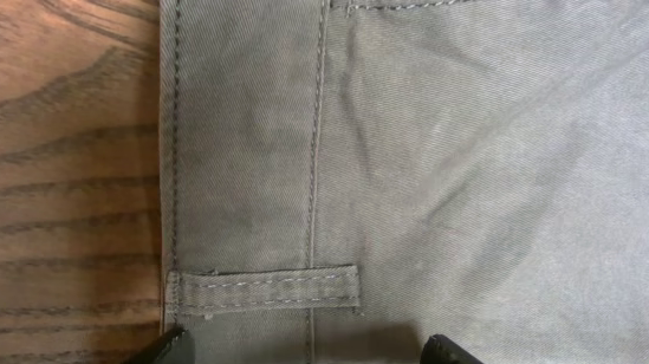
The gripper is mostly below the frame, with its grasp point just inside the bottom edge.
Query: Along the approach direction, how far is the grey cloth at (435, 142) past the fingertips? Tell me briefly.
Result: 1.4 inches.
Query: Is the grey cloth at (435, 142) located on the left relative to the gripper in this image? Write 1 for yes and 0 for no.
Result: 0
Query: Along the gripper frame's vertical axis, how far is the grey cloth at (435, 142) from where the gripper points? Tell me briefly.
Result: Looks like 1.7 inches up.
